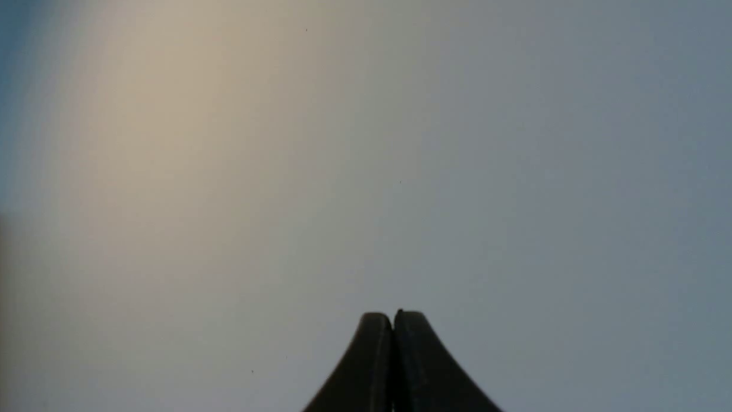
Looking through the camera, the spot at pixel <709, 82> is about 31 cm away.
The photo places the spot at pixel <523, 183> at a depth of 32 cm.
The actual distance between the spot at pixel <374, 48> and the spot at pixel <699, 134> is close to 20 cm.
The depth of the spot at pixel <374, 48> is 35 cm.
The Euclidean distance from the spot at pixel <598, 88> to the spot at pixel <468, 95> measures 8 cm.
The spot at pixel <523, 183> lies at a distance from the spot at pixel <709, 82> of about 12 cm.
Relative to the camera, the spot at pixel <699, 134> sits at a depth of 31 cm.
